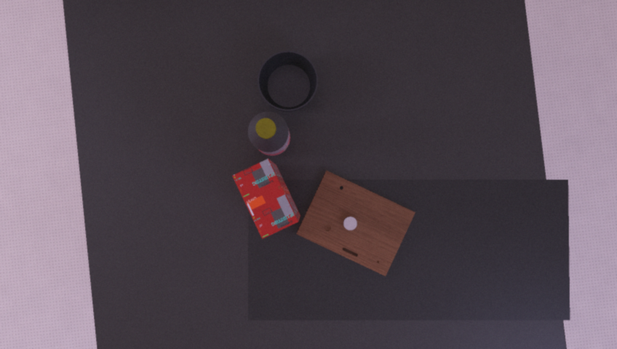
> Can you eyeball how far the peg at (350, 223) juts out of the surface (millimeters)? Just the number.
10
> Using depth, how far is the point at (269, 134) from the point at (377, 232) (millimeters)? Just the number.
287
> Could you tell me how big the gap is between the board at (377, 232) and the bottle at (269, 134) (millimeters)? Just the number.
80
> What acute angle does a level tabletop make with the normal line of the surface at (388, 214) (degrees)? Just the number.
90
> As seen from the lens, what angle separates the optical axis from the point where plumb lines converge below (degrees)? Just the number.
2
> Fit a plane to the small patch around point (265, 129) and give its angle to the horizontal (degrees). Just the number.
0
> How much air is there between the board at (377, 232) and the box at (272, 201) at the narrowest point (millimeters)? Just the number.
7
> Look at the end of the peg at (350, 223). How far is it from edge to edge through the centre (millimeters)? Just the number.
23
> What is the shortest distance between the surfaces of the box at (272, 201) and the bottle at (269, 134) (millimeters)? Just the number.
17
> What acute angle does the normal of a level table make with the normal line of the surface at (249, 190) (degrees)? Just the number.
0
